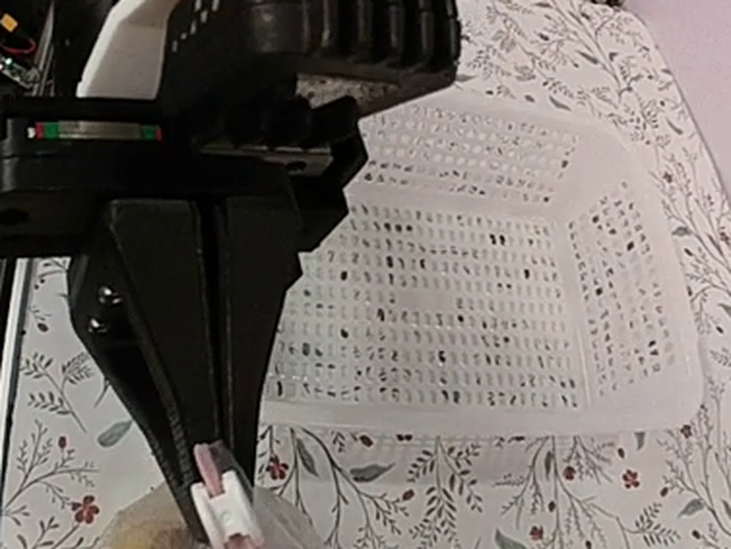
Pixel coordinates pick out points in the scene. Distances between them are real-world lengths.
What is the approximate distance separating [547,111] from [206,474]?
18.09 inches

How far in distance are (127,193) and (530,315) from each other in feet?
1.487

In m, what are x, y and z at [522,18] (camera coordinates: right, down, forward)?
(0.199, -0.308, 0.754)

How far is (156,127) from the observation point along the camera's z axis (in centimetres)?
14.3

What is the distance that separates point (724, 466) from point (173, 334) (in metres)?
0.559

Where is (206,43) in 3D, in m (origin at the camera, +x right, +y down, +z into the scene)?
(-0.023, -0.035, 0.093)

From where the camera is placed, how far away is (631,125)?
706mm

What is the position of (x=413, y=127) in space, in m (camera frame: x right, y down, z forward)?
(0.039, -0.115, 0.511)

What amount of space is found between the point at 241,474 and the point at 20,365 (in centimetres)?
35.5

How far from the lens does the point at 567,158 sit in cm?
54.3

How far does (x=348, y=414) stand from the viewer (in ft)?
1.170

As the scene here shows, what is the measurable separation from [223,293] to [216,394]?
0.87 inches

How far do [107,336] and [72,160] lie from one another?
2.12 inches

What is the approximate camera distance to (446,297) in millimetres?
529

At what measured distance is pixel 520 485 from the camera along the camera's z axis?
1.544ft

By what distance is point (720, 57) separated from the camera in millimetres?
695

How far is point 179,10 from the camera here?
0.103 metres

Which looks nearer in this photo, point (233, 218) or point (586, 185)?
point (233, 218)

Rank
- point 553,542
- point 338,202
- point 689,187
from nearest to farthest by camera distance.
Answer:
point 338,202
point 553,542
point 689,187

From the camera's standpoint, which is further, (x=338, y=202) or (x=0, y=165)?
(x=338, y=202)

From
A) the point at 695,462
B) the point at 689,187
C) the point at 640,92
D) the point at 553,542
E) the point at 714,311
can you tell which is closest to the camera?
the point at 553,542

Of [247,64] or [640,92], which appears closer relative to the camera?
[247,64]

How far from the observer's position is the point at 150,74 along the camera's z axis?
13.7 centimetres
